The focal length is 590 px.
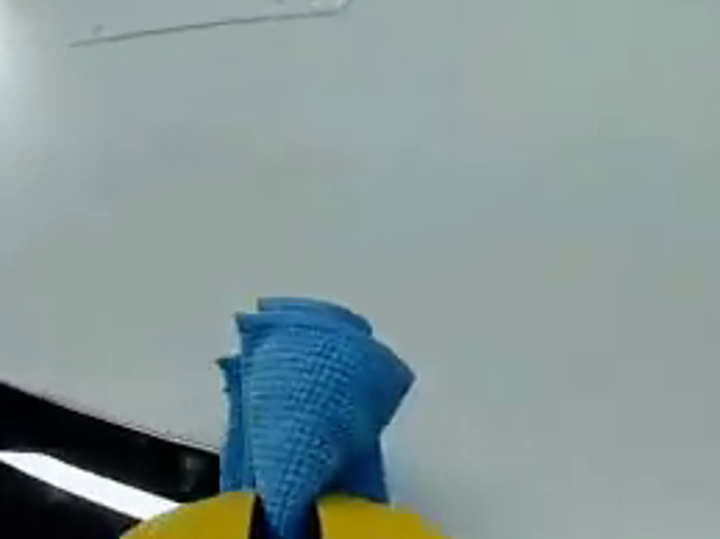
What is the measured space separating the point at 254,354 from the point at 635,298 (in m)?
0.17

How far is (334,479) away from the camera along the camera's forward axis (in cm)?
10.4

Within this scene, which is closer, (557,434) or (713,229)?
(557,434)

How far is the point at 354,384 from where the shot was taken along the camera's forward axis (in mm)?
108

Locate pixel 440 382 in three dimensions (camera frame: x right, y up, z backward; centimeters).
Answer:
(3.1, -4.2, -21.5)

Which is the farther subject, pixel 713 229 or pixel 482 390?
pixel 713 229

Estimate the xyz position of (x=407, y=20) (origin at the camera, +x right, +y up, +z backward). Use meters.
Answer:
(0.039, 0.177, -0.394)

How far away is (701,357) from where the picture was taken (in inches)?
7.91

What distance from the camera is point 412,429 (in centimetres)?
20.4

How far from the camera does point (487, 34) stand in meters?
0.37

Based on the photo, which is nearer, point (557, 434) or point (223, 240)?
point (557, 434)

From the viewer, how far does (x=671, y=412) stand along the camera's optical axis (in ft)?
0.62

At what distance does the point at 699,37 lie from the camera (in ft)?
1.11

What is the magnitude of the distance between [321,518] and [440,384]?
0.12 m

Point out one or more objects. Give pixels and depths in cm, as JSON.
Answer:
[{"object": "blue cleaning cloth", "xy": [307, 407], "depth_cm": 10.4}, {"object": "desk", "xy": [665, 115], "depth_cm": 29.1}]

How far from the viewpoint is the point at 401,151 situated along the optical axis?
30.1 cm

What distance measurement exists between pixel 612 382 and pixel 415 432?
0.08m

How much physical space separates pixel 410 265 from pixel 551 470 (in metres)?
0.11
